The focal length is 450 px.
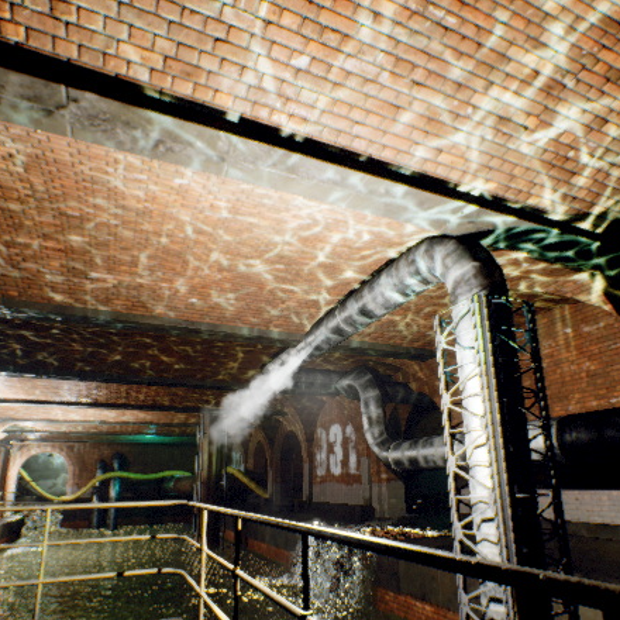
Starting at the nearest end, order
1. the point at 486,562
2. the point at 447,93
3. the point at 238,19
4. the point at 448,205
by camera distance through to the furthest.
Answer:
1. the point at 486,562
2. the point at 238,19
3. the point at 447,93
4. the point at 448,205

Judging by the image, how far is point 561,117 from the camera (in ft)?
14.0

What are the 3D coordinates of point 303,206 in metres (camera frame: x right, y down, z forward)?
(-0.07, -1.15, 5.33)

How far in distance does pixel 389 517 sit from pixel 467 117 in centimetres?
1203

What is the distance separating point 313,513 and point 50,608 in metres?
18.4

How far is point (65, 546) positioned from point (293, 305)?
29846 millimetres

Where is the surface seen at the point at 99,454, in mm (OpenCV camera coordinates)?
(-15689, 10890, 33004)

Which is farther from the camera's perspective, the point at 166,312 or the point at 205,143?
the point at 166,312

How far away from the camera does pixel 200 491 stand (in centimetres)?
1877

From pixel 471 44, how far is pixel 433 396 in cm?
975

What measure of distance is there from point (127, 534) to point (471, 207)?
3326cm

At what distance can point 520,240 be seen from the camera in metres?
5.54

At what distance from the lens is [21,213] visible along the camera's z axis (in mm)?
5824

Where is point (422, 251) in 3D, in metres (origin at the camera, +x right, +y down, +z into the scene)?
(1.42, -0.71, 5.80)

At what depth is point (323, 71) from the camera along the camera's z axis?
147 inches

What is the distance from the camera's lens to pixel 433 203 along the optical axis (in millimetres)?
4841

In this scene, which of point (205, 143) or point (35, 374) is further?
point (35, 374)

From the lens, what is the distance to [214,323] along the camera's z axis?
8.58m

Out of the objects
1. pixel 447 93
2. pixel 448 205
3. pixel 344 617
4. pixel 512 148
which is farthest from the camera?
pixel 344 617

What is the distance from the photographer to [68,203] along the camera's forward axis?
5.62m

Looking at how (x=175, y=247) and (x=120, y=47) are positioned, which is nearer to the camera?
(x=120, y=47)

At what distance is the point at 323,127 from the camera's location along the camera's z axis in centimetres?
413

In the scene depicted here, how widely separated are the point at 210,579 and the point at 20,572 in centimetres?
1776
